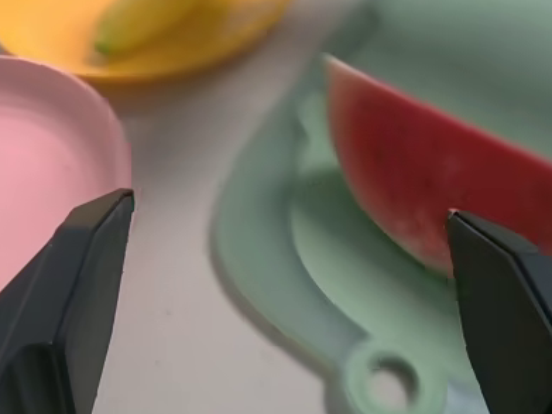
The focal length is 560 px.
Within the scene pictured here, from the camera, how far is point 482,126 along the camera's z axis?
0.282m

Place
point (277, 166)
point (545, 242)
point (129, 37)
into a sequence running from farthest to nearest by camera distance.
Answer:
point (129, 37), point (277, 166), point (545, 242)

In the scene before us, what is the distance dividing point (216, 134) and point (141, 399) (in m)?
0.136

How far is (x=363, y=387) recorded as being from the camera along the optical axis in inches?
8.09

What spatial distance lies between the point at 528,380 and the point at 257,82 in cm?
24.3

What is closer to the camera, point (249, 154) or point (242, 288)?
point (242, 288)

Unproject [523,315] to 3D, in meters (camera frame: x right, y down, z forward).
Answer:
(0.041, 0.018, 0.095)

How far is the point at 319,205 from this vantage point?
255 mm

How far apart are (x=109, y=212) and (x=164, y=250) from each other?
0.144 metres

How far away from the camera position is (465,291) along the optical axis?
118 mm

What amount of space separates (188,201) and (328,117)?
0.264 ft

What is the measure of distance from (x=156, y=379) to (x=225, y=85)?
0.541 ft

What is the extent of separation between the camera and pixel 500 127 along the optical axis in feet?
0.925

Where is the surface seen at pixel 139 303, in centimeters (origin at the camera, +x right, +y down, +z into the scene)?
(-5.9, 4.1, 23.6)

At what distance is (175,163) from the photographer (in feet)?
0.917

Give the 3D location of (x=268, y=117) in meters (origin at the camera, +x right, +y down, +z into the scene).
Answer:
(-0.004, -0.047, 0.292)

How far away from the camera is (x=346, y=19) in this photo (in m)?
0.339

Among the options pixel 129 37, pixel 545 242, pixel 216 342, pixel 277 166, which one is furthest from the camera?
pixel 129 37

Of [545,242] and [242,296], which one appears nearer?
[545,242]

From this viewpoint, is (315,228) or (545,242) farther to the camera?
(315,228)

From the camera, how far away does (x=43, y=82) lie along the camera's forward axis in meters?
0.289

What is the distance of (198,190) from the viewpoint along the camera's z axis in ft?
0.880

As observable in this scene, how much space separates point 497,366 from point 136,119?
0.239 meters
